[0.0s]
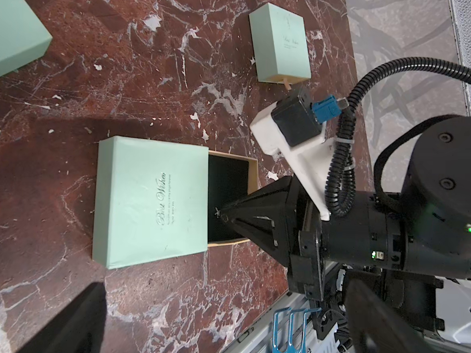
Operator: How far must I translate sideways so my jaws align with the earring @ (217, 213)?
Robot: Left: 0.8 cm.
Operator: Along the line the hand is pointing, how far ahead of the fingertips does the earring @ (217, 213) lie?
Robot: Around 15.9 cm.
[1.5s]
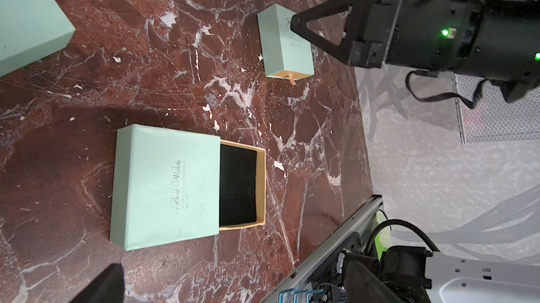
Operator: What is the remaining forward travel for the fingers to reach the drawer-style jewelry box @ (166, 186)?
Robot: Around 10.9 cm.
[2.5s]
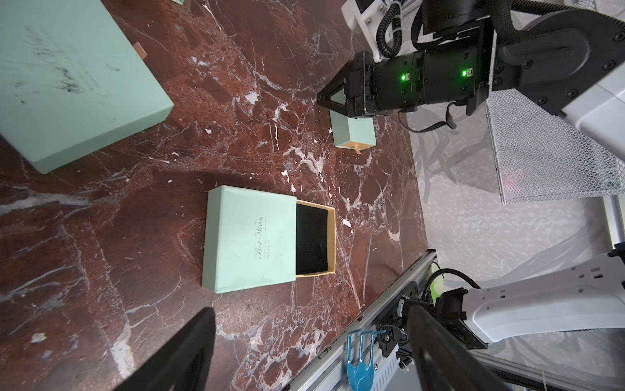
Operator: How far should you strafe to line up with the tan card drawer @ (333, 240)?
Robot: Right: 3.2 cm.
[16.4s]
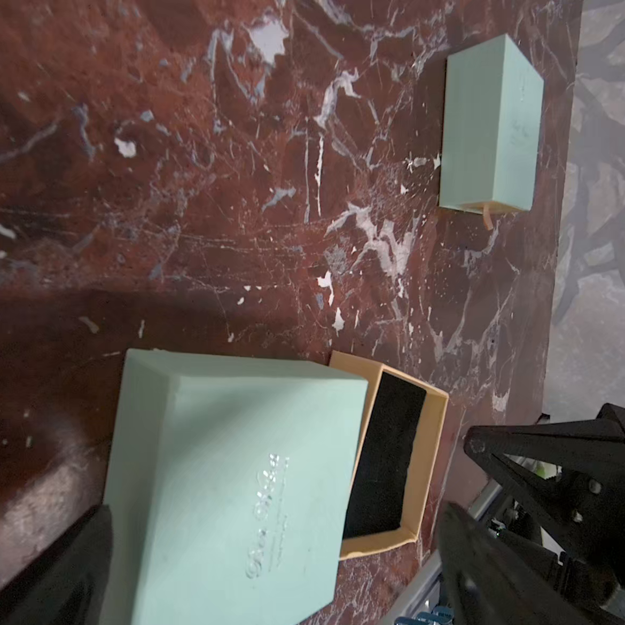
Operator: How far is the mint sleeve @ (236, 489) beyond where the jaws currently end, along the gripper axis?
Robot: Around 1.5 cm.
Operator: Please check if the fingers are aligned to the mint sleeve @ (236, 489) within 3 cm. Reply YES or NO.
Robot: YES.
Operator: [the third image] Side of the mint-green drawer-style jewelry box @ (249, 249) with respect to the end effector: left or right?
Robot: Left.
